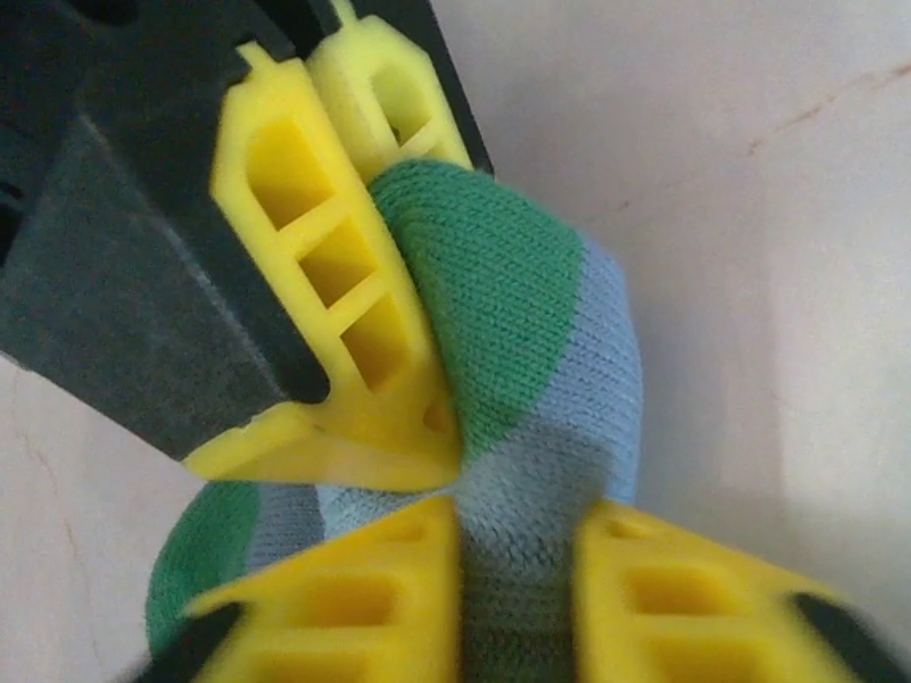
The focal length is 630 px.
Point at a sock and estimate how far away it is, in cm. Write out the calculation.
Location: (525, 300)
Edge pixels: (486, 178), (570, 618)
Apparent size = √((570 − 486)² + (618 − 178)²) = 448 px
Actual size ≈ 5.9 cm
Depth = focal length × actual size / apparent size = 630 × 5.9 / 448 = 8.3 cm
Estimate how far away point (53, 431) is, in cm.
25.0
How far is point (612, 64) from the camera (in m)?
0.126
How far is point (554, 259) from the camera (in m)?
0.087
